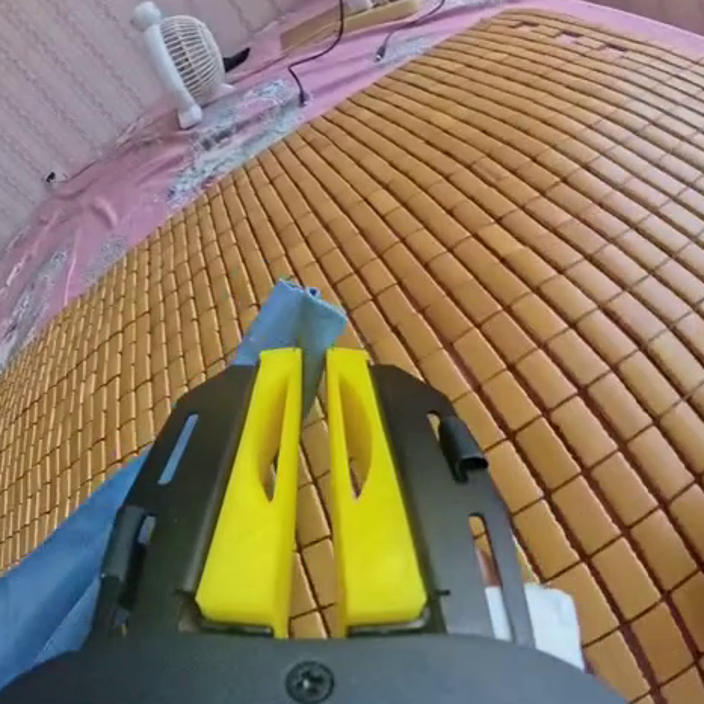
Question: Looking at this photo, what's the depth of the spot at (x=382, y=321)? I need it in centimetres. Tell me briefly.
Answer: The spot at (x=382, y=321) has a depth from the camera of 28.6cm.

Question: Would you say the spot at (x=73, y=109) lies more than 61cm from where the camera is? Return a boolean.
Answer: True

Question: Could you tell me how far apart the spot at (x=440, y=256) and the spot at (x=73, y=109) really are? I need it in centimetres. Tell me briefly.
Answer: The spot at (x=440, y=256) and the spot at (x=73, y=109) are 149.0cm apart.

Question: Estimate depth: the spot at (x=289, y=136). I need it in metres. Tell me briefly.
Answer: Relative to the camera, the spot at (x=289, y=136) sits at a depth of 0.515m.

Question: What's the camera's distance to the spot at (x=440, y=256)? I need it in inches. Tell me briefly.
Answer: Seen from the camera, the spot at (x=440, y=256) lies at a depth of 11.5in.

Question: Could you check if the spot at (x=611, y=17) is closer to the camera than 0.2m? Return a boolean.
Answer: False

